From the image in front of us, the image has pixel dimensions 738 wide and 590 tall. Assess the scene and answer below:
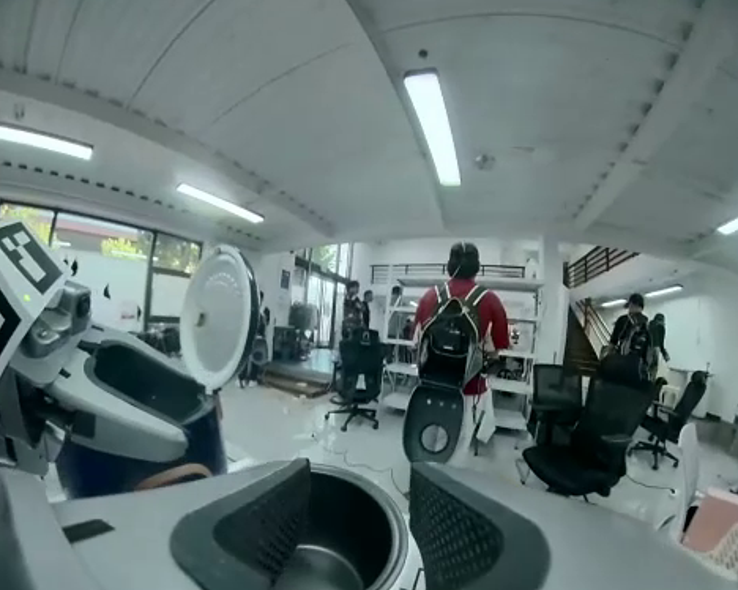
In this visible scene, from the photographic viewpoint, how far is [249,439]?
185.6 cm

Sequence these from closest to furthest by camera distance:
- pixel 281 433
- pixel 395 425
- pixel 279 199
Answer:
pixel 281 433
pixel 395 425
pixel 279 199

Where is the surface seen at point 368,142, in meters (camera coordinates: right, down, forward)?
(-0.002, -1.462, 2.168)

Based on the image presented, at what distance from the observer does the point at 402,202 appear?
322.0cm

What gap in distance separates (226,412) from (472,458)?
2806mm

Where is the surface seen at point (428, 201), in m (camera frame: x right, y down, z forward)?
(0.773, -1.254, 3.105)

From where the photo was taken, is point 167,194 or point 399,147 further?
point 167,194

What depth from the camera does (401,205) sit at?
330.3 centimetres

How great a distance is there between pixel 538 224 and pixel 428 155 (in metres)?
2.038

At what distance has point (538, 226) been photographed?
298.2cm

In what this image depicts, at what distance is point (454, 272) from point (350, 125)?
64.32 inches

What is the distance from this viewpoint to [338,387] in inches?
96.50

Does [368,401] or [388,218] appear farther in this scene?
[388,218]

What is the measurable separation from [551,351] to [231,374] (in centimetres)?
351.1

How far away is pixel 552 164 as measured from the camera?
1969mm

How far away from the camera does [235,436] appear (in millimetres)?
1864

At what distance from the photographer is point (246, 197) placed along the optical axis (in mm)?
2939

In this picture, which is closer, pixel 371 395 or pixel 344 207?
pixel 371 395

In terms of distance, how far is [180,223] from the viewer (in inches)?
135.71

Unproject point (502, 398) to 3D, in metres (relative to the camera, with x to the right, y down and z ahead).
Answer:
(2.103, 1.530, 3.189)

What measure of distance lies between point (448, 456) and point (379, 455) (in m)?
1.071

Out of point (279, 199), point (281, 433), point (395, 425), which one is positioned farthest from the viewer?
point (279, 199)

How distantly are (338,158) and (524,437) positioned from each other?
375.6 centimetres
